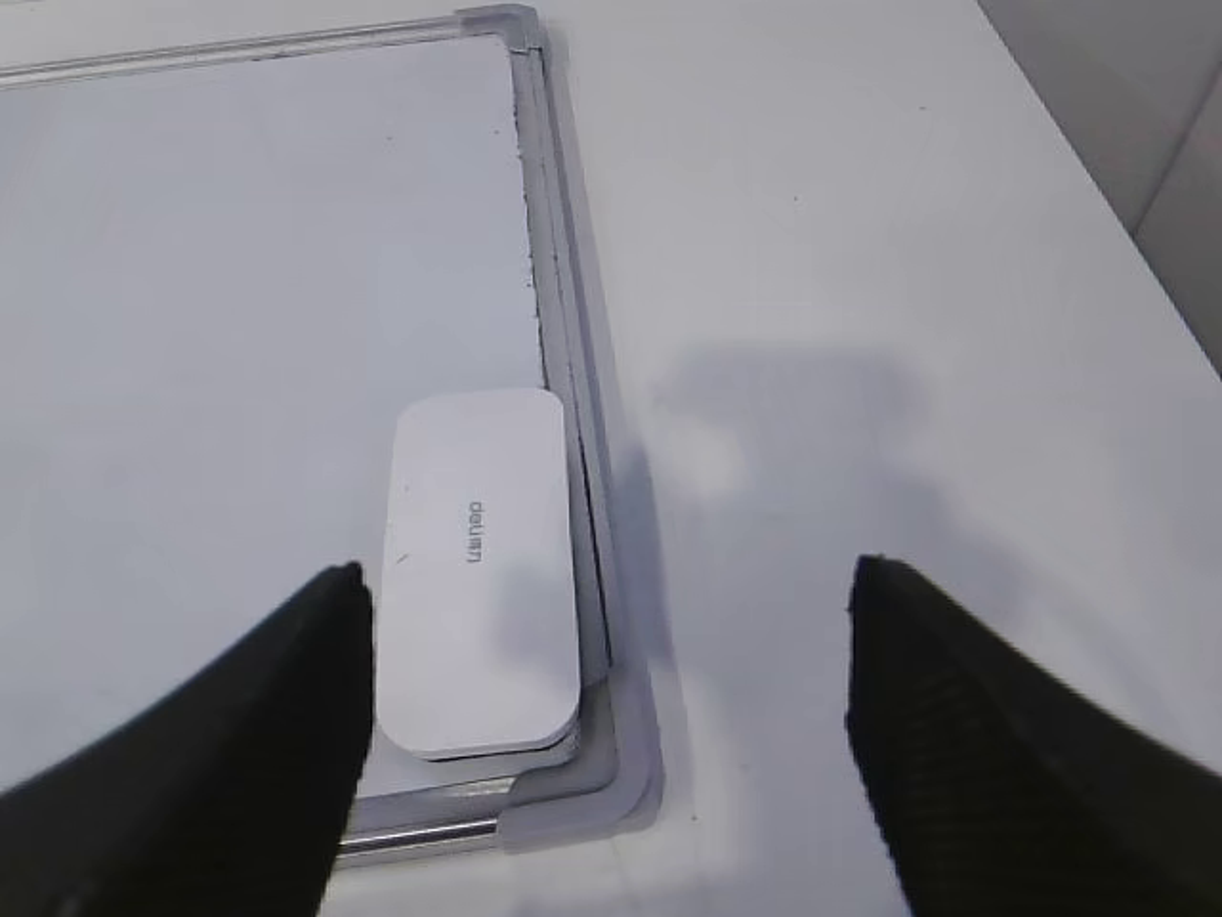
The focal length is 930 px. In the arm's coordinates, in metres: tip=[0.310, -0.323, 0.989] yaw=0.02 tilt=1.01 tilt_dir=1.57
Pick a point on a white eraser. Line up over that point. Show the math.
White eraser: pixel (476, 568)
Spot straight below the gripper: (576, 861)
Error right in the image ≈ -0.032 m
Error up in the image ≈ 0.082 m
Image right, in the arm's axes = (cos(yaw), sin(yaw)) = (cos(0.02), sin(0.02)) = (1.000, 0.020)
Image up, in the arm's axes = (-sin(yaw), cos(yaw)) = (-0.020, 1.000)
Move = error right × image right + error up × image up = -0.032 × (1.000, 0.020) + 0.082 × (-0.020, 1.000) = (-0.034, 0.081) m
New position = tip + move = (0.310, -0.323) + (-0.034, 0.081) = (0.276, -0.242) m
Length of the move = √((-0.034)² + 0.081²) = 0.088 m
Lined up already (within 0.02 m)? 0.088 ≥ 0.02, so no
